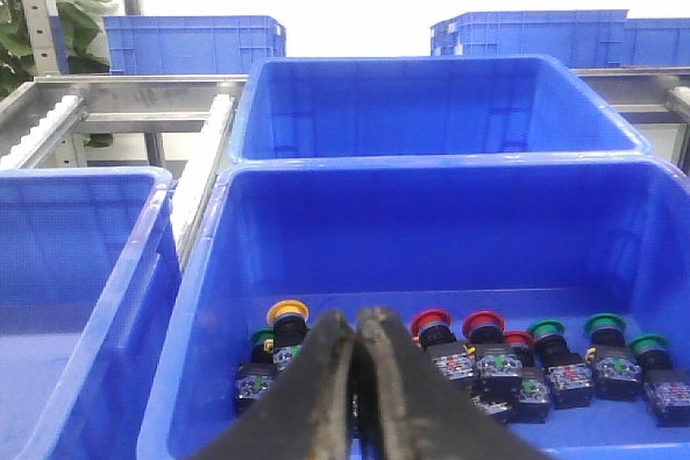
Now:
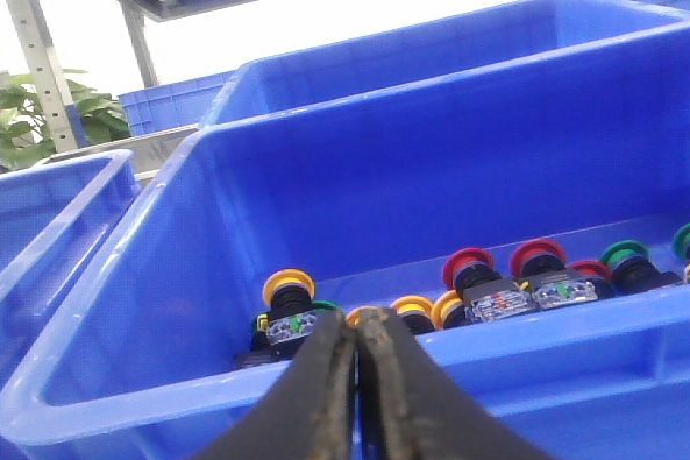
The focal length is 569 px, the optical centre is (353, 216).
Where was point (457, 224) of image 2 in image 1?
[426, 270]
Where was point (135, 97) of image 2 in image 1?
[120, 22]
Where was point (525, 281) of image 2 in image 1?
[473, 347]
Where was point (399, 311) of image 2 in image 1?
hidden
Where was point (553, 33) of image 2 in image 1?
[531, 90]
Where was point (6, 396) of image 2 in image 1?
[144, 440]
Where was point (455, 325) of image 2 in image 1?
hidden
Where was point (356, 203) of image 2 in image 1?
[349, 242]
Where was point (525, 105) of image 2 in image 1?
[499, 194]
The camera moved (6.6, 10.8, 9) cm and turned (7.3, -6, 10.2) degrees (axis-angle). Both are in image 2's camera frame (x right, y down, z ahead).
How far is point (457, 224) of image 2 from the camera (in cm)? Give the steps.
Match in image 1: (426, 270)
Lens distortion: small
Without the rotation = (426, 270) rotated by (-7.3, 6, -10.2) degrees = (505, 326)
Parallax in y = 326 - 224 = 102 px
Pixels from centre = 326 - 216 = 110 px
Depth = (focal length · move down - pixels from centre · move ahead) / parallax = (569 · 10.8 - 110 · 9) / 102 = (6145.2 - 990) / 102 = 5155.2 / 102 = 50.5 cm
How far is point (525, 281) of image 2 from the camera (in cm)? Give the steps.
Match in image 1: (473, 347)
Lens distortion: small
Without the rotation = (473, 347) rotated by (-7.3, 6, -10.2) degrees = (572, 400)
Parallax in y = 400 - 281 = 119 px
Pixels from centre = 400 - 216 = 184 px
Depth = (focal length · move down - pixels from centre · move ahead) / parallax = (569 · 10.8 - 184 · 9) / 119 = (6145.2 - 1656) / 119 = 4489.2 / 119 = 37.7 cm
